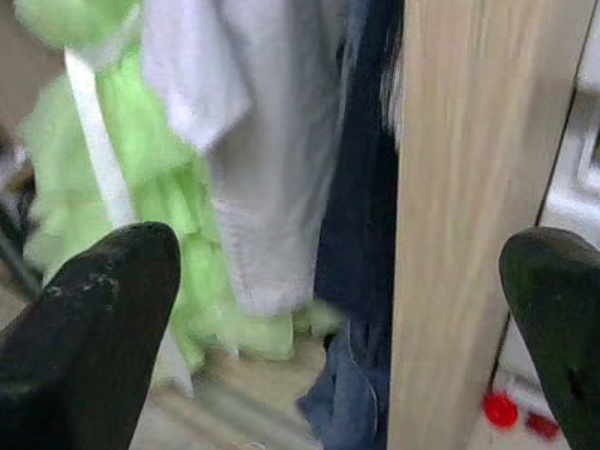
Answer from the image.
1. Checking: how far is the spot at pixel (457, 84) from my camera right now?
approx. 18.8 centimetres
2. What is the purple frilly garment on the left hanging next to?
The frilly garment is actually light green, and it hangs next to a whitish garment.
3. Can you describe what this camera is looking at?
The view shows several clothes hanging beside a pale wooden panel, including a frilly piece, a light one and some dark blue ones. Two dark gripper fingers show at the left and right edges. A small red object sits near the bottom right, and the picture is somewhat blurry.
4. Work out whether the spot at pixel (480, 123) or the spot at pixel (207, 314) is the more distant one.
the spot at pixel (207, 314)
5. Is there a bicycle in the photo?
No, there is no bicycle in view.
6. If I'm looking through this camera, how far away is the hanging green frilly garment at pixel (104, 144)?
approx. 53.7 centimetres
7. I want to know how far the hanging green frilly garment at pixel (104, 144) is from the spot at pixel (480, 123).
approx. 44.1 centimetres
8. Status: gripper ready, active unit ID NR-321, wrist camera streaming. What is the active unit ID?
The active unit ID is NR-321.
